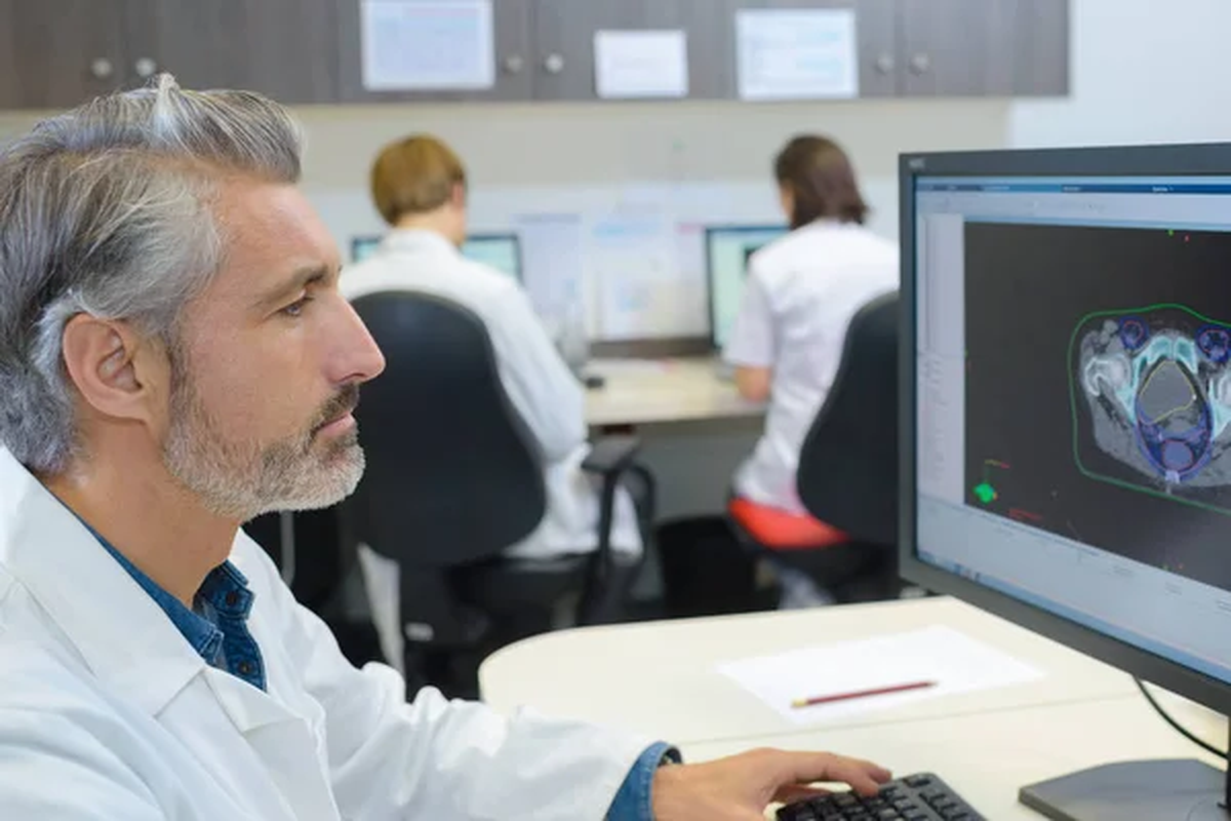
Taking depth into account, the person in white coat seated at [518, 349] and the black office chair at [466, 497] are 0.32 m apart.
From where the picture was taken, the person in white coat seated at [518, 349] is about 4.50 m away.
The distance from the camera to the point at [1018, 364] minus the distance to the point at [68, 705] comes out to 0.40 m.
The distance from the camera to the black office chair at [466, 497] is 4.41 m.
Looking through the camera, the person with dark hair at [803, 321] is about 4.84 m away.
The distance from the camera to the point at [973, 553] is 2.94 m.
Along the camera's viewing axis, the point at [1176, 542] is 2.71 m out.
